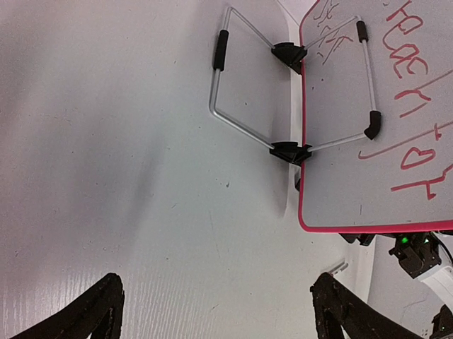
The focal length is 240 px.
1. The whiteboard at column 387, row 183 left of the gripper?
no
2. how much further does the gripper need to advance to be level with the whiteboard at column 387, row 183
Something like 0.087 m.
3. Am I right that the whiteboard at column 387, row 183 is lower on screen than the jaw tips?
No.
